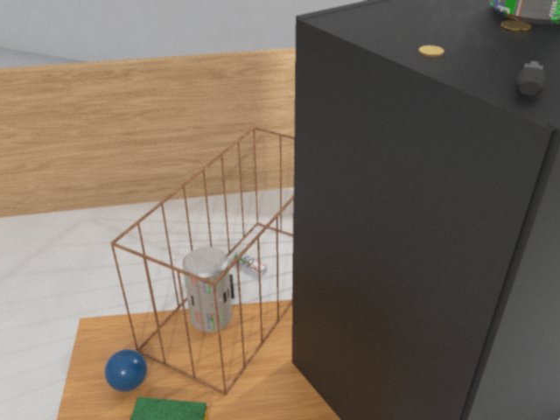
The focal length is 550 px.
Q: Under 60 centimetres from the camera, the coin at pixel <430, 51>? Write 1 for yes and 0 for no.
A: 1
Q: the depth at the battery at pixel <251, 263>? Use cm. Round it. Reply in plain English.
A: The z-distance from the camera to the battery at pixel <251, 263> is 95 centimetres.
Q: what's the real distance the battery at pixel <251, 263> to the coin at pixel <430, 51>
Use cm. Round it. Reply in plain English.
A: The 3D distance between the battery at pixel <251, 263> and the coin at pixel <430, 51> comes to 58 centimetres.
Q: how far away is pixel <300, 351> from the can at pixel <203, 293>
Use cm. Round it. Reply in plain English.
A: Measured point to point, the can at pixel <203, 293> and pixel <300, 351> are 16 centimetres apart.
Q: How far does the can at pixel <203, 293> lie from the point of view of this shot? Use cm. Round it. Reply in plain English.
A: The distance from the camera to the can at pixel <203, 293> is 79 centimetres.
